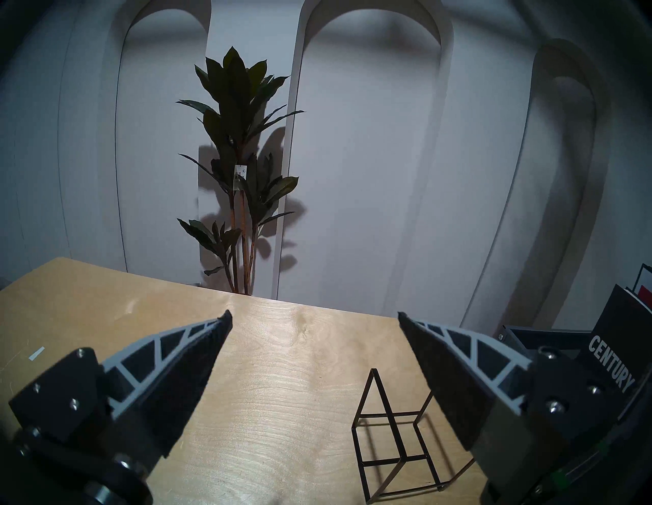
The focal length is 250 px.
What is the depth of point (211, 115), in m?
1.00
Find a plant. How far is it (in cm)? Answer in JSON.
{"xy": [241, 90], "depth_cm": 96.1}
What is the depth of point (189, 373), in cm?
7.8
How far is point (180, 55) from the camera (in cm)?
130.7
